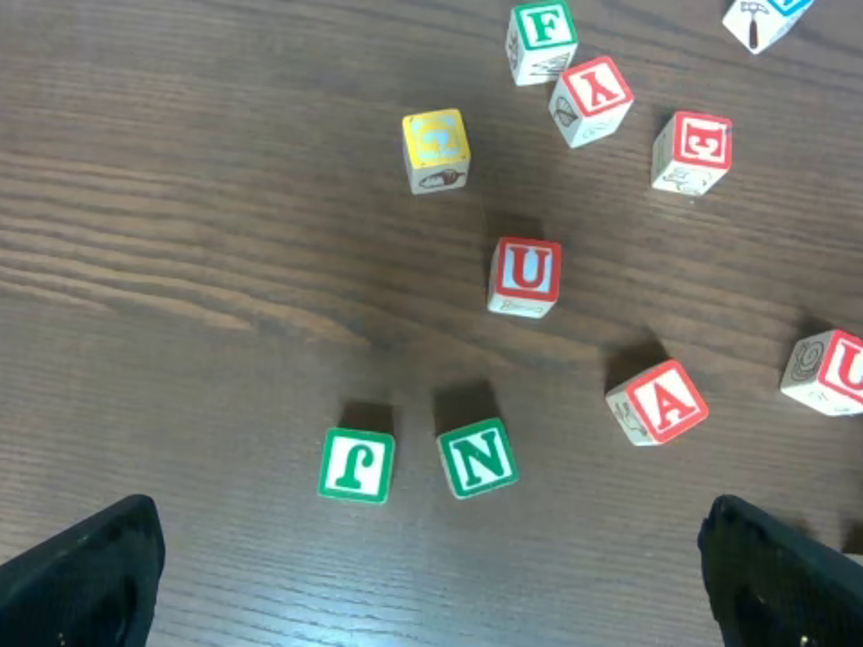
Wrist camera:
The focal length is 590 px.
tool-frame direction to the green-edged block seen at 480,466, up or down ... Down.
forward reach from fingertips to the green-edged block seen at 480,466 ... 5 inches.
